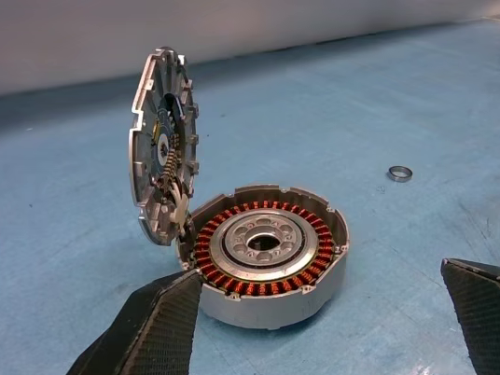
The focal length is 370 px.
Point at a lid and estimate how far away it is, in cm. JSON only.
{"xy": [162, 137], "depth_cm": 17.7}
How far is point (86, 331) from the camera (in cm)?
19.1
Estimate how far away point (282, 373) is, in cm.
17.5
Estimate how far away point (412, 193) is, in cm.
30.0
